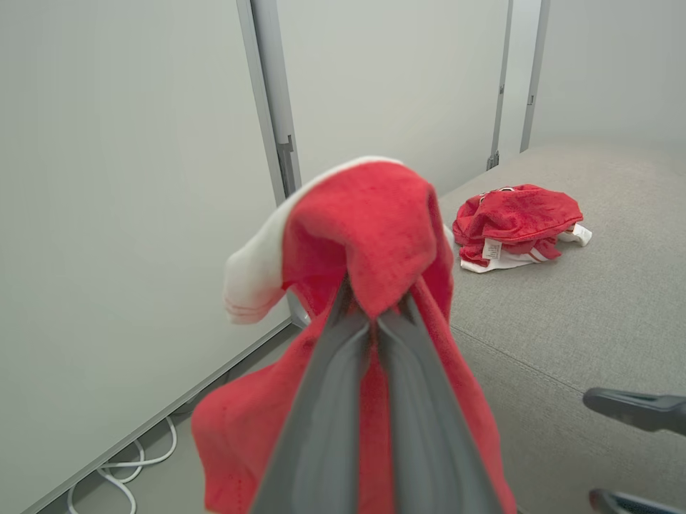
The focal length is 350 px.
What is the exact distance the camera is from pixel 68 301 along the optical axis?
535 mm

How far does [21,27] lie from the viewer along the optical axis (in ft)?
1.333

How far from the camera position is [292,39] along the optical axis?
0.648 m

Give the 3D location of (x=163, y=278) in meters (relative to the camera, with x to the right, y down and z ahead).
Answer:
(-0.304, 0.037, 0.626)

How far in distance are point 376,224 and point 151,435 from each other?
856mm

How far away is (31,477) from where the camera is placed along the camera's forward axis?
56.2 centimetres

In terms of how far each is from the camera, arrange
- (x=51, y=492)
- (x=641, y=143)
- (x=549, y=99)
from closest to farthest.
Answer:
1. (x=51, y=492)
2. (x=641, y=143)
3. (x=549, y=99)

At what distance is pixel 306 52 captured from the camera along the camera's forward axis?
2.221ft

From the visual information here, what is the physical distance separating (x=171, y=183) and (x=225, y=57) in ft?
0.743

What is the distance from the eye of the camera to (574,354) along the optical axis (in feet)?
1.156

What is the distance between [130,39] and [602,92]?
1281mm

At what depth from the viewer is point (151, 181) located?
0.565 m

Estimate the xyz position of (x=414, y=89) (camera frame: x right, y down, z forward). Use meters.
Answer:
(0.199, -0.470, 0.941)

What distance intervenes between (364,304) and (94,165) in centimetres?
56.9

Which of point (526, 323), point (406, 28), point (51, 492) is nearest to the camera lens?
point (526, 323)

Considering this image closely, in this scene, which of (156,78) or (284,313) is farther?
(284,313)

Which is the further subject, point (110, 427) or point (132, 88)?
point (110, 427)

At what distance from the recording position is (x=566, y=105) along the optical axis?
1117mm

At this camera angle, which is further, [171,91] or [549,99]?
[549,99]

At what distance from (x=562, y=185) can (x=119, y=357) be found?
2.965 ft

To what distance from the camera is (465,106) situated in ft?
3.824

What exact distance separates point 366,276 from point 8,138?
0.559 meters

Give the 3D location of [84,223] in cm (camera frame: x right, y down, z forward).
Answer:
(-36.3, -4.8, 52.1)
